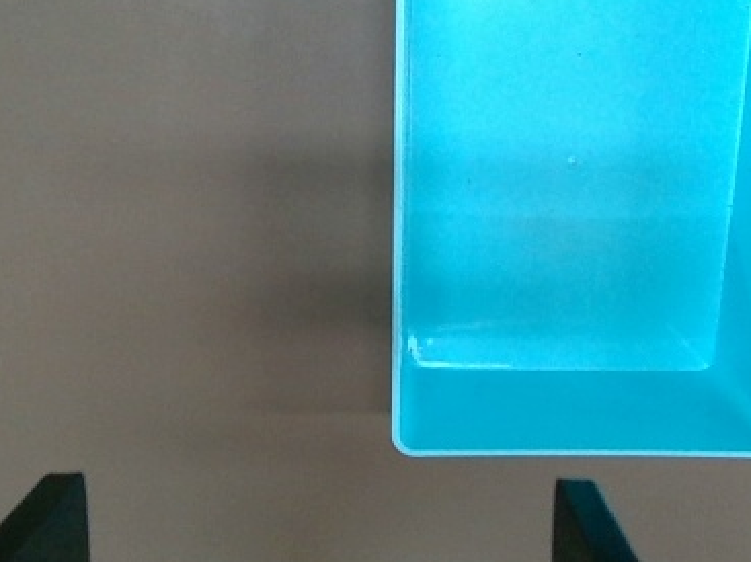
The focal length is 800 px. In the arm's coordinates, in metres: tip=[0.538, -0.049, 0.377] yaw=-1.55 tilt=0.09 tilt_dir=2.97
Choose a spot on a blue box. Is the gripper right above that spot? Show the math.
Blue box: at (624, 68)
Where the gripper would land: (368, 184)
Offset right in the picture ≈ 0.168 m
Offset up in the picture ≈ 0.075 m
Picture right, in the arm's axes = (cos(yaw), sin(yaw)) = (cos(-1.55), sin(-1.55)) = (0.021, -1.000)
Picture up, in the arm's axes = (-sin(yaw), cos(yaw)) = (1.000, 0.021)
Move = offset right * picture right + offset up * picture up = 0.168 * (0.021, -1.000) + 0.075 * (1.000, 0.021) = (0.079, -0.166) m
Goal = tip + move = (0.538, -0.049) + (0.079, -0.166) = (0.617, -0.215) m
Length of the move = sqrt(0.079^2 + (-0.166)^2) = 0.184 m
Lined up (within 0.02 m)? 0.184 >= 0.02, so no
